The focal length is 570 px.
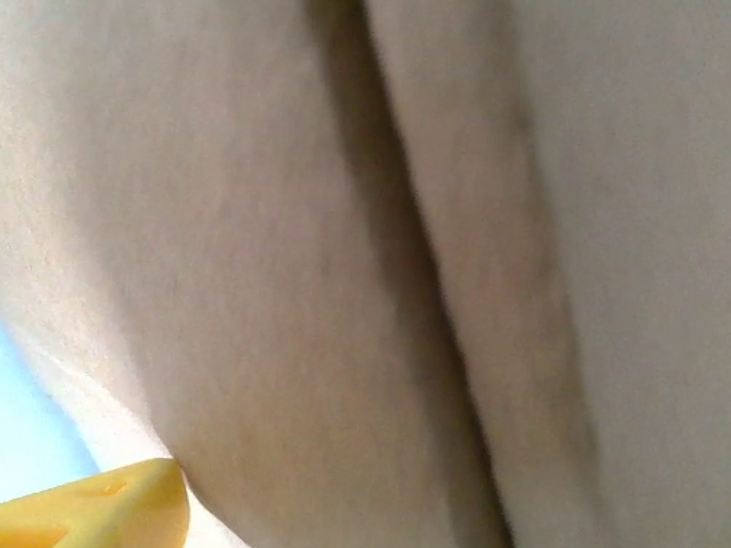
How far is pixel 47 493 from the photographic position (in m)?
0.078

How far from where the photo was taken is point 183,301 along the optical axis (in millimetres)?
83

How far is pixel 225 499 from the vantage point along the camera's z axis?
3.85 inches

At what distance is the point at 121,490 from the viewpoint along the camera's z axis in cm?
7.8

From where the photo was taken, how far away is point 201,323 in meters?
0.081

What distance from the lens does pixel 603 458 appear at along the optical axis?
2.02 inches

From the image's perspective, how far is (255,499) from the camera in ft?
0.296
